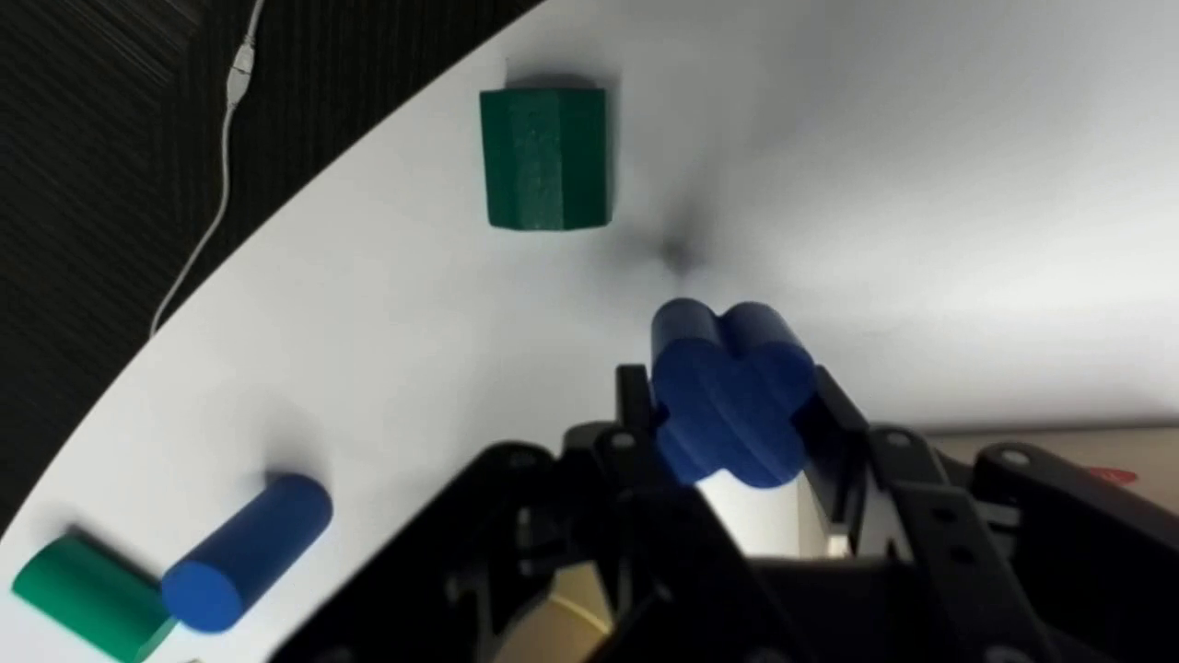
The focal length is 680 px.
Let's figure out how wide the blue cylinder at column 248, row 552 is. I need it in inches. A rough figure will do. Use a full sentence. A grasp on the blue cylinder at column 248, row 552 requires a jaw opening of about 1 in.
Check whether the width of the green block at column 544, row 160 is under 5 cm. Yes
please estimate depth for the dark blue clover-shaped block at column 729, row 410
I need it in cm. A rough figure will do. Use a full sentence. The dark blue clover-shaped block at column 729, row 410 lies at roughly 15 cm from the camera.
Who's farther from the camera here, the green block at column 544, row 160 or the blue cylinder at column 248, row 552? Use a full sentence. From the camera's viewpoint, the farther of the green block at column 544, row 160 and the blue cylinder at column 248, row 552 is the blue cylinder.
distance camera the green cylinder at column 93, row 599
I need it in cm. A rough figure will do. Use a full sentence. In this image, the depth of the green cylinder at column 93, row 599 is roughly 29 cm.
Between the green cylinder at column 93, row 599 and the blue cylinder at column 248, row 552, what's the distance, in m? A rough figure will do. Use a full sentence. In the real scene, the green cylinder at column 93, row 599 and the blue cylinder at column 248, row 552 are separated by 0.11 m, point to point.
